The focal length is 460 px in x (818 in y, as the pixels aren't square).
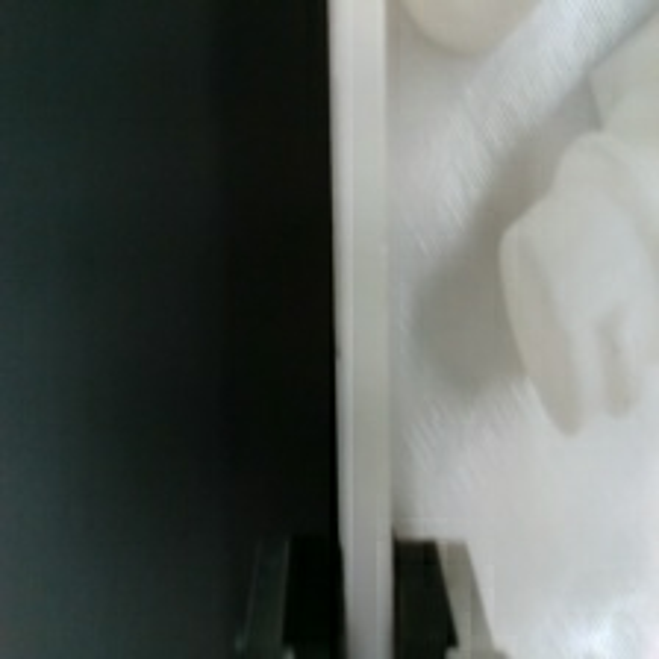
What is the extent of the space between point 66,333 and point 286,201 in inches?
1.86

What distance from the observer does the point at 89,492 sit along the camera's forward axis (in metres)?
0.096

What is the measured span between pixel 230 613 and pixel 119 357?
0.038 metres

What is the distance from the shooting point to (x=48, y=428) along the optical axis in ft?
0.312

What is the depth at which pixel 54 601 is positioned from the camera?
0.097 metres

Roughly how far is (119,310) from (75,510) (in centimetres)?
2.5

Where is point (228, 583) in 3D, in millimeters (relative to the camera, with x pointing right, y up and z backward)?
(-22, -31, -98)

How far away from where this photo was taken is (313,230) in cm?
9.6

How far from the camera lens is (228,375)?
0.313ft

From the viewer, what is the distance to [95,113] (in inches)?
3.65

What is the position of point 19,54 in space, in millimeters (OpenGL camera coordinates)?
(-62, 30, -91)

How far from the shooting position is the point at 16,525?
0.095m

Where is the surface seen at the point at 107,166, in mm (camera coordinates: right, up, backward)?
(-45, 18, -93)

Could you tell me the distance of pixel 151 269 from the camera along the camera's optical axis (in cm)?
9.4

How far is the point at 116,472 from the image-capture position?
9.6 centimetres

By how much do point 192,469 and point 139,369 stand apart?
16 millimetres

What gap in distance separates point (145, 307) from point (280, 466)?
0.033 meters

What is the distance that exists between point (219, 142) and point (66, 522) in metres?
0.054
